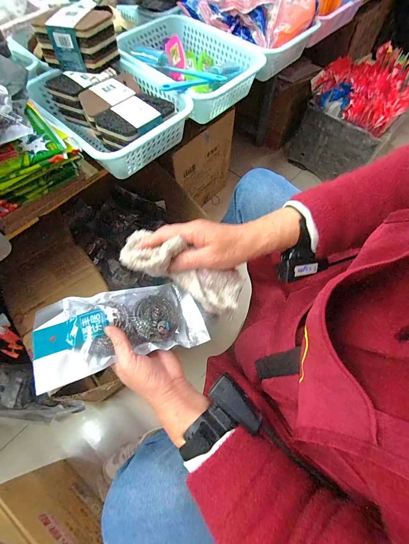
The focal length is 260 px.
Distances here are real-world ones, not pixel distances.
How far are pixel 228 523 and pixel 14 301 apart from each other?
0.547m

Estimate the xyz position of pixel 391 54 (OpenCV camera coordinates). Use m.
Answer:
(0.689, -0.804, 0.957)

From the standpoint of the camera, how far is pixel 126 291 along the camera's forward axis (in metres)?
0.390

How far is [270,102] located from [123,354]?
1.141m

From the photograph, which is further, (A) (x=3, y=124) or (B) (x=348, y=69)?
(B) (x=348, y=69)

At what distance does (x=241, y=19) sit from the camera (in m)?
0.615

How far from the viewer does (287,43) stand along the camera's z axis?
1.956ft

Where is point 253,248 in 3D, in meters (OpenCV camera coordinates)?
(0.058, -0.028, 0.309)

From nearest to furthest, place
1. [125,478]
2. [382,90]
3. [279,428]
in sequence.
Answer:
1. [125,478]
2. [279,428]
3. [382,90]

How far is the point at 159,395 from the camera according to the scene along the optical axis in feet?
1.015

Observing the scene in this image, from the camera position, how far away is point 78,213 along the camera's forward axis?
837mm

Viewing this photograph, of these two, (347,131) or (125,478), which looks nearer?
(125,478)

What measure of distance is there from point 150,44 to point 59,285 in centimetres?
62.7

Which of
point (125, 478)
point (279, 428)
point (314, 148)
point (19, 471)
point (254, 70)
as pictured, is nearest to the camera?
point (125, 478)

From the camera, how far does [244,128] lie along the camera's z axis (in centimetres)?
117.6

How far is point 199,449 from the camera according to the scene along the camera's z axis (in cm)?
27.9

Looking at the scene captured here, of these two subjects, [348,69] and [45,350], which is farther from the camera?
[348,69]

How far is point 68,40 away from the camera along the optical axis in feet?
1.614

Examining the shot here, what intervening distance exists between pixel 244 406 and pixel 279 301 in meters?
0.247

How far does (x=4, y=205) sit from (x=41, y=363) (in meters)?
0.269

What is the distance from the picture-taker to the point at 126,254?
0.307 m

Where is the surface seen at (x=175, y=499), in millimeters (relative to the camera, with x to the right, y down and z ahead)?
(-32, 255, 290)

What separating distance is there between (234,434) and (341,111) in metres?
1.092
